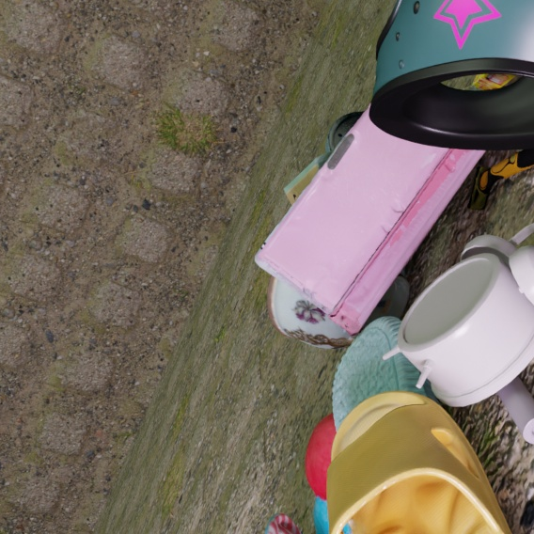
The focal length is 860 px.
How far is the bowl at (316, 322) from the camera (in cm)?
89.3
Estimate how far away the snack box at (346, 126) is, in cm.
91.1
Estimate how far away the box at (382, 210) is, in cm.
80.1
